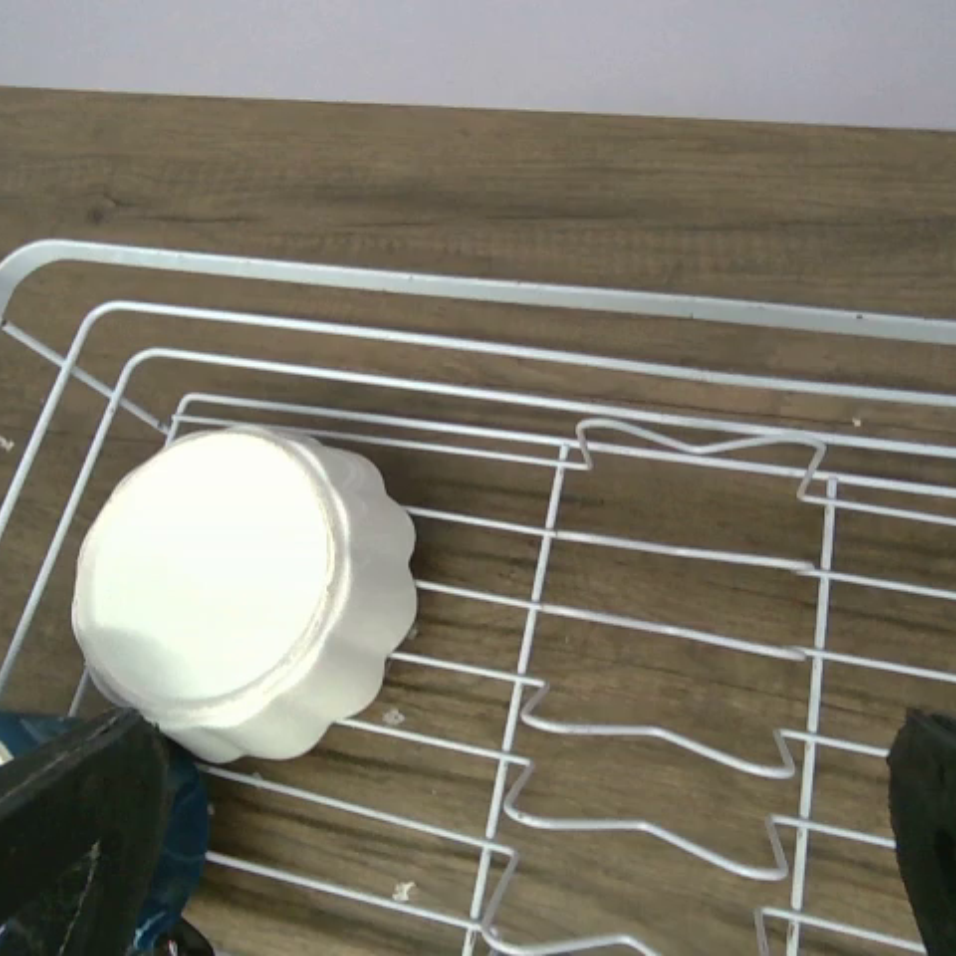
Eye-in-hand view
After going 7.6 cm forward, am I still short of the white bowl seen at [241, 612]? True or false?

True

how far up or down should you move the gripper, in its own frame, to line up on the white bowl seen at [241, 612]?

The gripper should go 9.5 cm down.

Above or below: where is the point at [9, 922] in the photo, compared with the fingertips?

In the photo, the point at [9, 922] is below the fingertips.

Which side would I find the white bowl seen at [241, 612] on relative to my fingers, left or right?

Going by the photo, left.

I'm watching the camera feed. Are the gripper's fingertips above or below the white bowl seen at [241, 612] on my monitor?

In the picture, the gripper's fingertips are below the white bowl seen at [241, 612].

